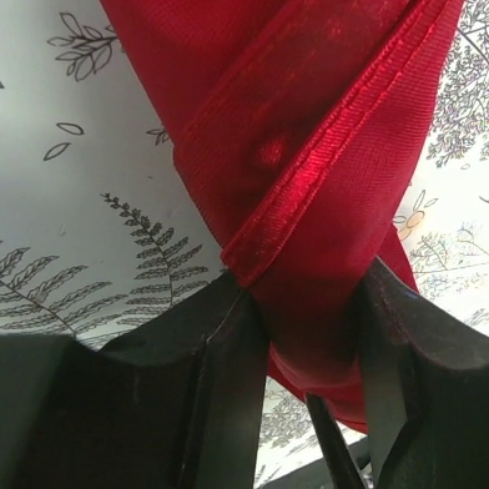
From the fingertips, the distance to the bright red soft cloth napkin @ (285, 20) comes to 8 cm.
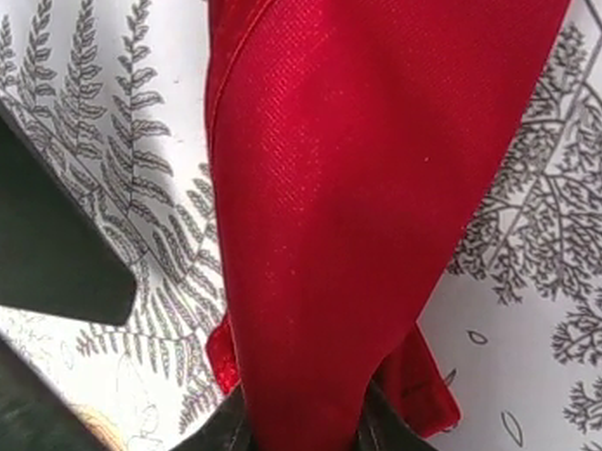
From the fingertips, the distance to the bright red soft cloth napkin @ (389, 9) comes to 8 cm.
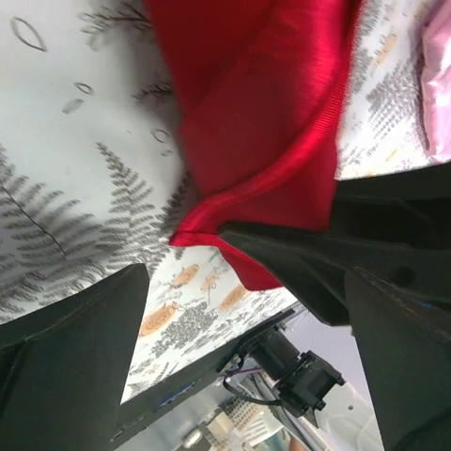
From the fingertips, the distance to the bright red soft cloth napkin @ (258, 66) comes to 8 cm.
